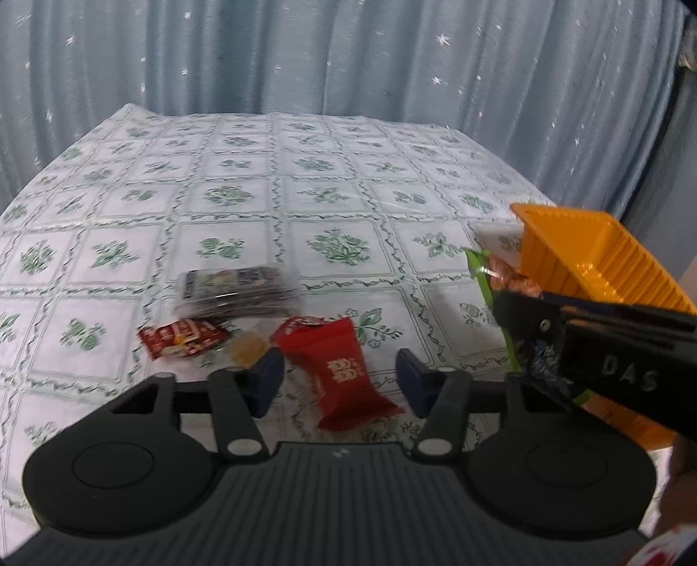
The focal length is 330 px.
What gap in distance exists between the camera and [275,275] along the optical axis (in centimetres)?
21.9

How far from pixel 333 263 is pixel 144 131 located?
1.505 ft

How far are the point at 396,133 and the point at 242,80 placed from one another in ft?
1.17

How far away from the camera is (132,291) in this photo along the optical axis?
0.693 feet

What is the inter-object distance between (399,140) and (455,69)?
0.29 m

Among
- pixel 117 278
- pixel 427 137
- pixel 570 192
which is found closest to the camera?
pixel 117 278

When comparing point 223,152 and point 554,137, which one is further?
point 554,137

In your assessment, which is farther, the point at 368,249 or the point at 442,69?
the point at 442,69

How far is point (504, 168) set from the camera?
0.52m

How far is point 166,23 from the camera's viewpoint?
0.44 meters

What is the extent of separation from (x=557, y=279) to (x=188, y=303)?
0.896 feet

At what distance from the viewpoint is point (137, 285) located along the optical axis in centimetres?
21.6

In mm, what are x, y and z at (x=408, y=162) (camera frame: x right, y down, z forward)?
(101, -166, 454)

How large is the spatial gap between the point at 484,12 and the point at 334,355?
77.7 centimetres

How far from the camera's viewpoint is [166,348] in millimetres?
163

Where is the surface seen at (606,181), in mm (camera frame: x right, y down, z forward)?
(1019, -358, 895)

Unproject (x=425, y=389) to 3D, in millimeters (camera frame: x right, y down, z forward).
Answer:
(28, 36, 97)

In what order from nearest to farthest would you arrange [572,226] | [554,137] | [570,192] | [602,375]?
[602,375] → [572,226] → [554,137] → [570,192]

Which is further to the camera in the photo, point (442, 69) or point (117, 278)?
point (442, 69)

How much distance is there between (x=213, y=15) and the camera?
46.4 centimetres

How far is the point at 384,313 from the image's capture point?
0.768ft

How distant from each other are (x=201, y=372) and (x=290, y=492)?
0.494 ft

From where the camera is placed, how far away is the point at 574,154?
2.941ft
